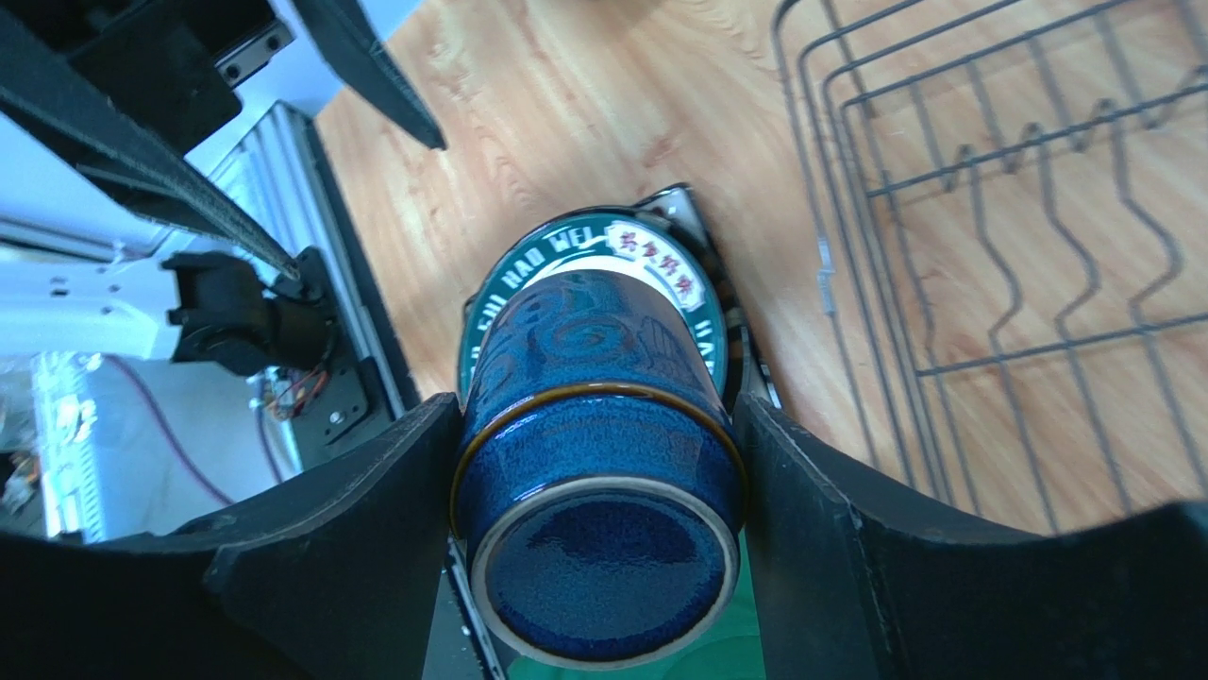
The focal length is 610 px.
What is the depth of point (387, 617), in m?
0.096
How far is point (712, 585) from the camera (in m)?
0.113
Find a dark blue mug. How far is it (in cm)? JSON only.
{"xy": [597, 503], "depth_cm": 10.4}
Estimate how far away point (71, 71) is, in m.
0.170
